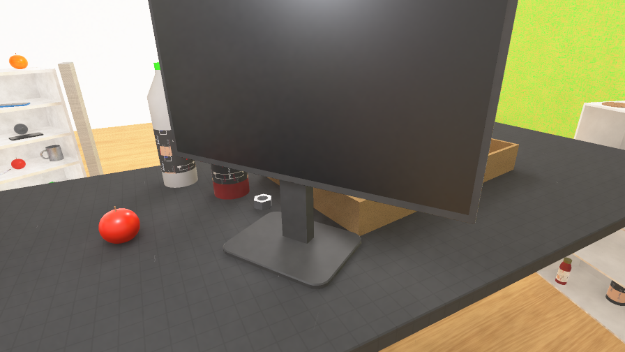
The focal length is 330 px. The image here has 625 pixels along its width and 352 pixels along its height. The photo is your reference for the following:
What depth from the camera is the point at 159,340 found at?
1.422 feet

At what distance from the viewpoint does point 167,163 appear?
859 mm

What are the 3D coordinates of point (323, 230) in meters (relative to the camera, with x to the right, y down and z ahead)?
(0.021, 0.107, 0.656)

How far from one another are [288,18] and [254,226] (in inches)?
15.38

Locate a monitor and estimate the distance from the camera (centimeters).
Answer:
[335,108], 48.1 centimeters

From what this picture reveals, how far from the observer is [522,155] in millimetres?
1079

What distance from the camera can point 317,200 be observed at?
74.7 cm

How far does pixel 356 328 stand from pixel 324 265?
0.425 ft

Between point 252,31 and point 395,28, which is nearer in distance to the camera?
point 395,28

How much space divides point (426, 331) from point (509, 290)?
1.610 ft

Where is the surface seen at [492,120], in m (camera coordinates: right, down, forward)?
(0.206, -0.064, 0.384)

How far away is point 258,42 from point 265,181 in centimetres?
46.1

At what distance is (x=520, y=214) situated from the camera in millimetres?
725

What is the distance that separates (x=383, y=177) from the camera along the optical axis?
0.479 meters

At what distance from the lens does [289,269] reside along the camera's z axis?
0.546m

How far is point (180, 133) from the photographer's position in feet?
2.231

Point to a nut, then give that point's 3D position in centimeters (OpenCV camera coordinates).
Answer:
(262, 202), at (-11.2, 5.9, 75.2)

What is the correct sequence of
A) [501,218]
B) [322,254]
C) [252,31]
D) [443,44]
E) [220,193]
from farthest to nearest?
1. [220,193]
2. [501,218]
3. [322,254]
4. [252,31]
5. [443,44]

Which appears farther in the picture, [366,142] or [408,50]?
[366,142]
